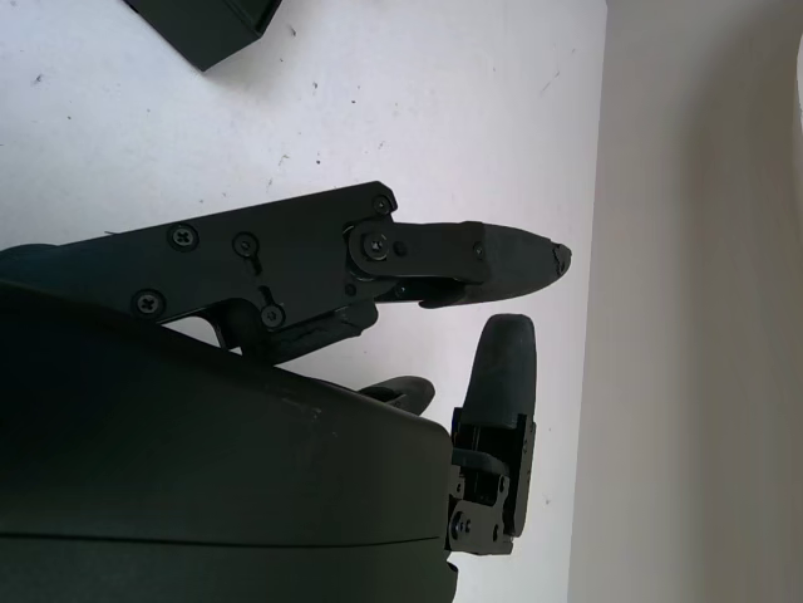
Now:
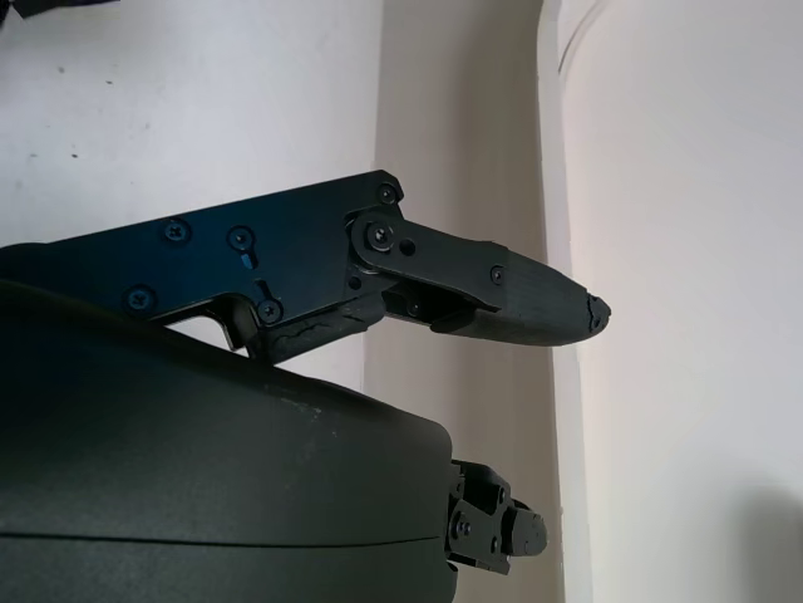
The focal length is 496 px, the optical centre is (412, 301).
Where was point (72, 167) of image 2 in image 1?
[315, 174]
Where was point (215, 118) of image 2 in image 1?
[441, 148]
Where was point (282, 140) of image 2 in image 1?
[503, 178]
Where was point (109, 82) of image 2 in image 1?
[353, 103]
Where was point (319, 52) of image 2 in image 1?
[539, 99]
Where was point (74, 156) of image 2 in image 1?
[318, 164]
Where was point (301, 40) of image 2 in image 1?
[523, 87]
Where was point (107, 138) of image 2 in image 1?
[347, 152]
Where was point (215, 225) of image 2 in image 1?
on the gripper
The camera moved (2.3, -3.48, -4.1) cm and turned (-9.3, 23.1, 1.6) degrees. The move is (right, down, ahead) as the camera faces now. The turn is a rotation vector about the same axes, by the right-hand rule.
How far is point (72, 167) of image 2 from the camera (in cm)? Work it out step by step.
Same point in image 1: (315, 174)
Lens distortion: small
With the camera's turn undone = (315, 174) rotated by (9.3, -23.1, -1.6) degrees = (53, 54)
Disparity in y = 54 - 167 = -113 px
Pixels from centre = 54 - 301 = -247 px
Depth = (focal length * move down - pixels from centre * move ahead) / disparity = (496 * (-3.48) - (-247) * (-4.1)) / (-113) = (-1726.08 - 1012.7) / (-113) = -2738.78 / (-113) = 24.2 cm
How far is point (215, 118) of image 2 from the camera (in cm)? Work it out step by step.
Same point in image 1: (441, 148)
Lens distortion: small
With the camera's turn undone = (441, 148) rotated by (9.3, -23.1, -1.6) degrees = (222, 42)
Disparity in y = 42 - 118 = -76 px
Pixels from centre = 42 - 301 = -259 px
Depth = (focal length * move down - pixels from centre * move ahead) / disparity = (496 * (-3.48) - (-259) * (-4.1)) / (-76) = (-1726.08 - 1061.9) / (-76) = -2787.98 / (-76) = 36.7 cm
